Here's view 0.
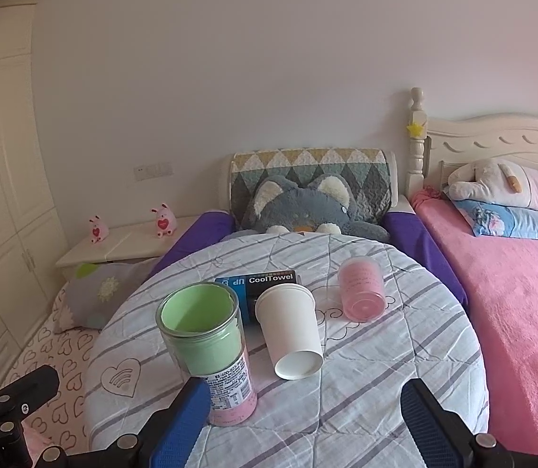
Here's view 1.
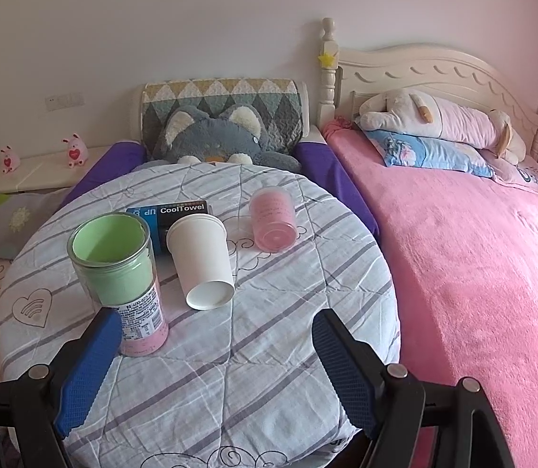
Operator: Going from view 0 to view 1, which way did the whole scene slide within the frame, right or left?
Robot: left
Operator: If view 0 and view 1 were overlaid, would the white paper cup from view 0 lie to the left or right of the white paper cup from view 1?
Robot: right
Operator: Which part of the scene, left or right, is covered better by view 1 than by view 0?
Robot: right
